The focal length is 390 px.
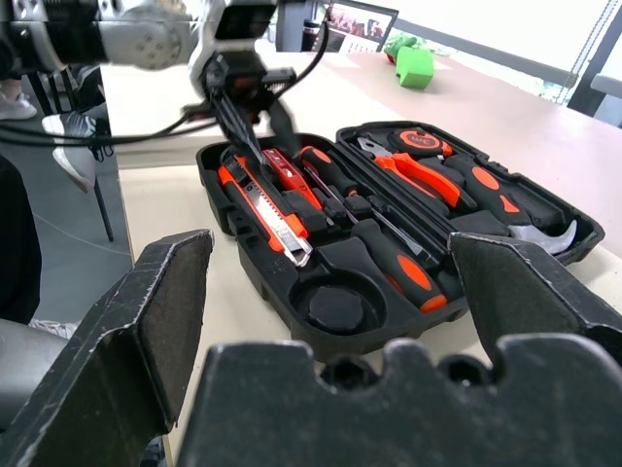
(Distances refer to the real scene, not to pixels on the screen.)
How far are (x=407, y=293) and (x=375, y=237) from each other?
2.05 inches

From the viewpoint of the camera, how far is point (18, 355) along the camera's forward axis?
0.350 meters

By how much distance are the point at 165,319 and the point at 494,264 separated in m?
0.067

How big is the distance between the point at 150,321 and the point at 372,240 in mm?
237

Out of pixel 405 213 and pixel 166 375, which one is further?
pixel 405 213

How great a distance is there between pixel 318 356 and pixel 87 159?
0.895m

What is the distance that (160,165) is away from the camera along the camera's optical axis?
0.365 metres

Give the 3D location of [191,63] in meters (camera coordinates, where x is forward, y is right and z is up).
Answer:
(0.315, -0.095, 0.139)

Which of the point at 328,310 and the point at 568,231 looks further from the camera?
the point at 568,231

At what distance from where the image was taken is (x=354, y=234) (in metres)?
0.293

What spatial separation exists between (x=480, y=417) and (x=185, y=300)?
0.056m

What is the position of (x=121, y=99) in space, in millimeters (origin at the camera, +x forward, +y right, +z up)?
(482, -234, 167)

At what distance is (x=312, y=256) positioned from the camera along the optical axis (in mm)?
271

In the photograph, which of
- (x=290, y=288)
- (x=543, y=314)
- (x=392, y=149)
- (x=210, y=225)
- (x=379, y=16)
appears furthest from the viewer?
(x=379, y=16)

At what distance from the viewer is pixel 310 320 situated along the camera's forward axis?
9.11 inches

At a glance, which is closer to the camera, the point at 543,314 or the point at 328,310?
the point at 543,314

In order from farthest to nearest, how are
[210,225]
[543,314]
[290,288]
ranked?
[210,225]
[290,288]
[543,314]

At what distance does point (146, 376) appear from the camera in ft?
0.204

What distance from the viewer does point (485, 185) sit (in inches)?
13.98

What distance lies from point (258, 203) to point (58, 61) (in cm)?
21.2

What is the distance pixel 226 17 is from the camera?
280 mm

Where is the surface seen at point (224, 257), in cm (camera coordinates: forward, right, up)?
(28.5, -6.1, -1.9)

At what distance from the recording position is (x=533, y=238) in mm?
310
